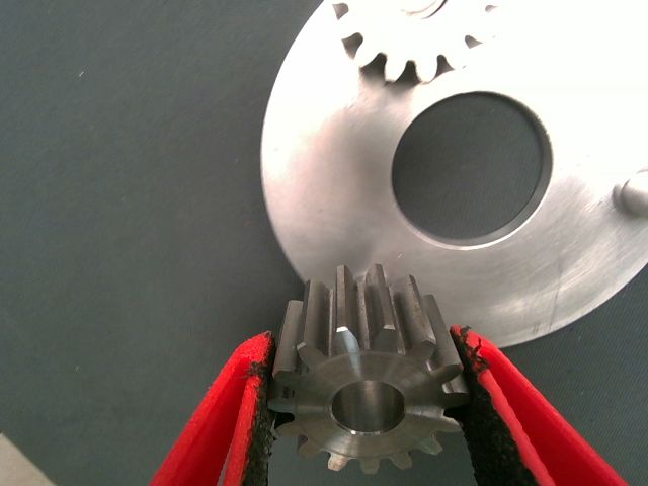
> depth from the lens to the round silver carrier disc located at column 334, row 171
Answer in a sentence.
From where the picture was taken, the round silver carrier disc located at column 334, row 171 is about 12.7 centimetres away.
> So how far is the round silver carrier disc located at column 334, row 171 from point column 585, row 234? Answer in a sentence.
The segment joining the round silver carrier disc located at column 334, row 171 and point column 585, row 234 has a length of 8.5 centimetres.
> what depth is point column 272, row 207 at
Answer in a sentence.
From the viewpoint of this photo, point column 272, row 207 is 13.4 centimetres away.
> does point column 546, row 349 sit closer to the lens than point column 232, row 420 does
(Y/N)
N
